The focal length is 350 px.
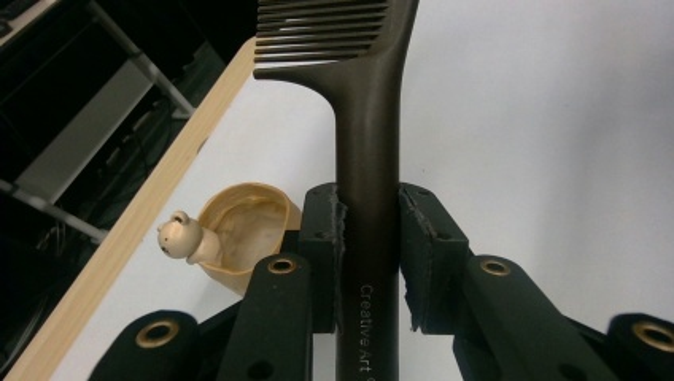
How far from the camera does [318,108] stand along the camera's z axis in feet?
1.274

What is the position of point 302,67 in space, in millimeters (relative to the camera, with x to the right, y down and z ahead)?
(-9, -33, 93)

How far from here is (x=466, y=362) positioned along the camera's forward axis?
6.8cm

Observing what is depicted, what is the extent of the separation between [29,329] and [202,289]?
155.3cm

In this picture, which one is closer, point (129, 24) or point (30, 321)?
point (30, 321)

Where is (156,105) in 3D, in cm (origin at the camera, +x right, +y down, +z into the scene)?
(-104.4, -49.2, 198.7)

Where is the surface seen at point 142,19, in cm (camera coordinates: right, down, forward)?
(-90.7, -79.6, 159.3)

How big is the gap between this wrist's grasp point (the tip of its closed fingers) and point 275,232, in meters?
0.163

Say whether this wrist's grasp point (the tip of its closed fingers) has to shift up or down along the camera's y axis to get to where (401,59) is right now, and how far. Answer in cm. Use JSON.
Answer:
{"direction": "up", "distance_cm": 4.3}

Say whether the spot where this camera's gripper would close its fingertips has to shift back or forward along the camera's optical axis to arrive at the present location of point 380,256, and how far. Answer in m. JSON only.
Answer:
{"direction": "back", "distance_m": 0.026}

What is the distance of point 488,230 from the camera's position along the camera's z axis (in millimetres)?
243

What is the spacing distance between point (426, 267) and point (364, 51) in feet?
0.188

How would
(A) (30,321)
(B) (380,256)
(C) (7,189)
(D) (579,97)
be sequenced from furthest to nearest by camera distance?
(A) (30,321), (C) (7,189), (D) (579,97), (B) (380,256)

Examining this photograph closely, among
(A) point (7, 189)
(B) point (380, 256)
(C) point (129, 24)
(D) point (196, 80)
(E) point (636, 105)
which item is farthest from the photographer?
(D) point (196, 80)

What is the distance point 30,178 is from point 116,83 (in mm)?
532

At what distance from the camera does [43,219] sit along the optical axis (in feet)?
4.541

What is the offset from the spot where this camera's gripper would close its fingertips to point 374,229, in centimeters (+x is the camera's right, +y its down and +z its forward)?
(0.0, 0.2, -2.7)

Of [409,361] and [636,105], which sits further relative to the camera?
[636,105]

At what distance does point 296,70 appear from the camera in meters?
0.093

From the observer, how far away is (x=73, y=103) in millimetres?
1437

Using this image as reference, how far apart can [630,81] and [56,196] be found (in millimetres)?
1822

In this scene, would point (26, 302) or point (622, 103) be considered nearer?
point (622, 103)

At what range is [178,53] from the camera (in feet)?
5.911

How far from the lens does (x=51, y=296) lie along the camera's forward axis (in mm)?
1375

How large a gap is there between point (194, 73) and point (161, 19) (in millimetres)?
482

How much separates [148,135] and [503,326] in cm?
213.0

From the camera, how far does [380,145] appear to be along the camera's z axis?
0.088 m
